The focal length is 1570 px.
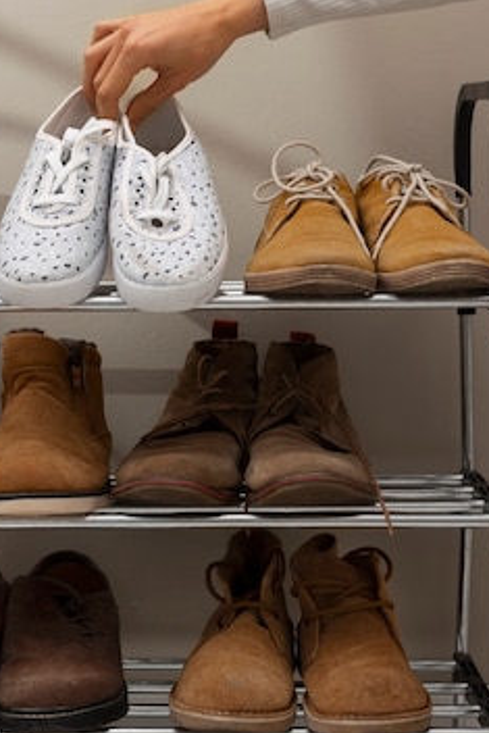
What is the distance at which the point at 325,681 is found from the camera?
1.72 m

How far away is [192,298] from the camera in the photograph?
1593 millimetres

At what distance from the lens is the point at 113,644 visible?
1.80 metres

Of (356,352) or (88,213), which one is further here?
(356,352)

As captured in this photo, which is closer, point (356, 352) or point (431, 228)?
point (431, 228)

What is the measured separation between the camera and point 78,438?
177 cm

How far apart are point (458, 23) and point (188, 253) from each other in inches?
26.2

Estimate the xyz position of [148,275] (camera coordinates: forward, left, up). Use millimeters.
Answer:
(1576, 96, 91)

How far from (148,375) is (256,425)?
1.00 feet

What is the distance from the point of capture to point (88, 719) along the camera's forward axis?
1.71 metres

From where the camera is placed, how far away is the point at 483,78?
6.80ft

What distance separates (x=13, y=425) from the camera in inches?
69.2

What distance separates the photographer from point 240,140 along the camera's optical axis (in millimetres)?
2065

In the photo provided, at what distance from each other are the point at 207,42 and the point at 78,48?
0.41 m

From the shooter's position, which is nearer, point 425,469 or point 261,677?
point 261,677

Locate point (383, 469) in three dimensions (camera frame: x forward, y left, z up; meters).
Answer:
(2.11, -0.19, -0.14)

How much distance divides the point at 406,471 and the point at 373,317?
0.69 feet

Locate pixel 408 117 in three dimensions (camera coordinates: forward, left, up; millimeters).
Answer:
(2068, -216, 326)

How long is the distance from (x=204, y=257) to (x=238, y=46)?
1.80ft

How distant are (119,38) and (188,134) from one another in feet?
0.43

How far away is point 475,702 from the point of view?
2028 millimetres
